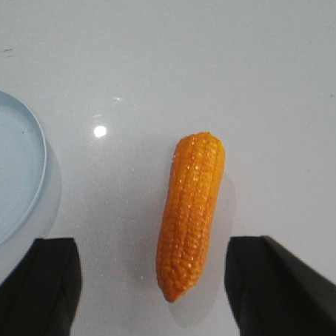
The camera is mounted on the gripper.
What would a ruler say the corn at pixel x=191, y=214 is, lengthwise? Answer: 0.137 metres
Could you tell me whether the corn at pixel x=191, y=214 would fit into a gap 0.062 metres wide? Return a boolean. Answer: true
distance camera the corn at pixel x=191, y=214 Answer: 0.279 metres
